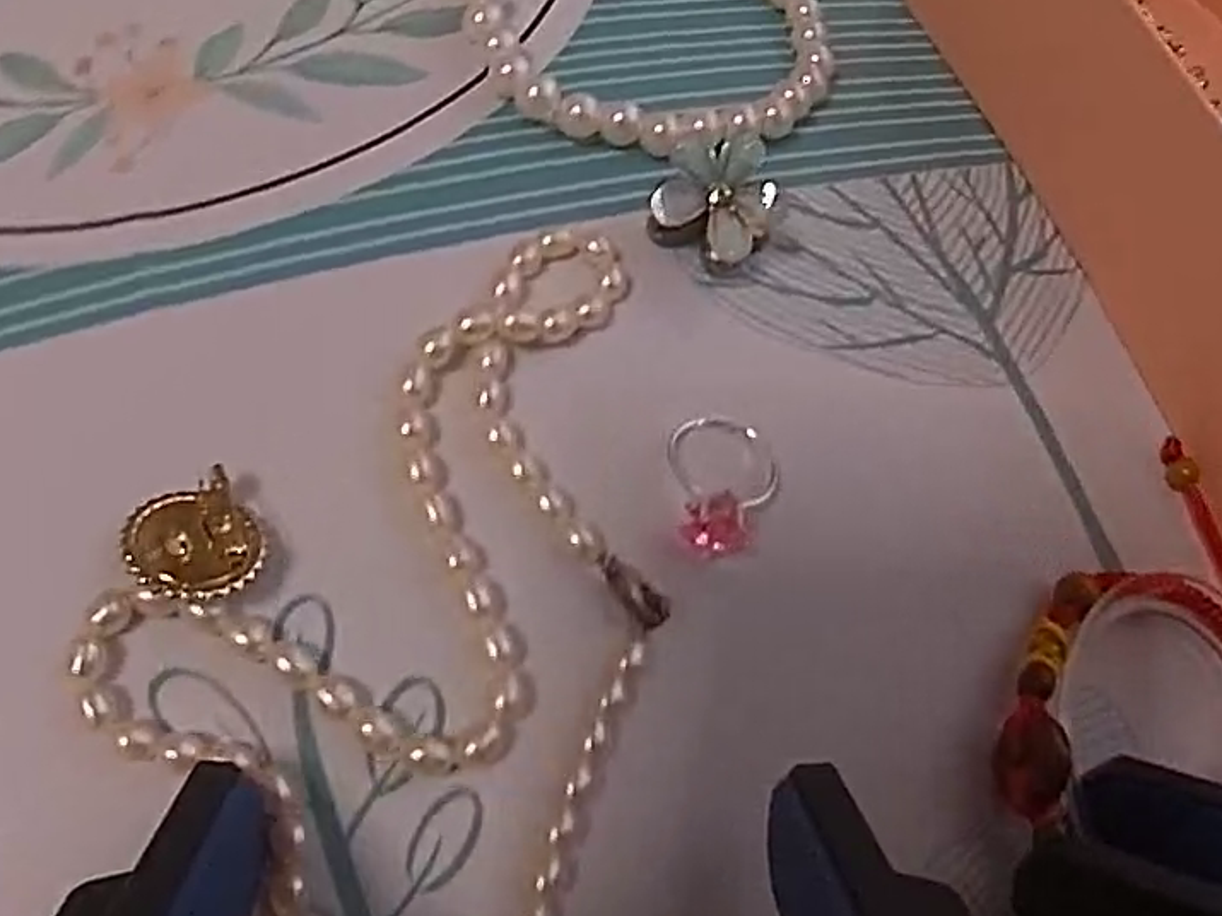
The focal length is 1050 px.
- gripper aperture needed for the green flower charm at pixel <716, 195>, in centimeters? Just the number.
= 1.8
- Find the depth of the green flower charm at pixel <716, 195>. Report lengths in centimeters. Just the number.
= 17.0
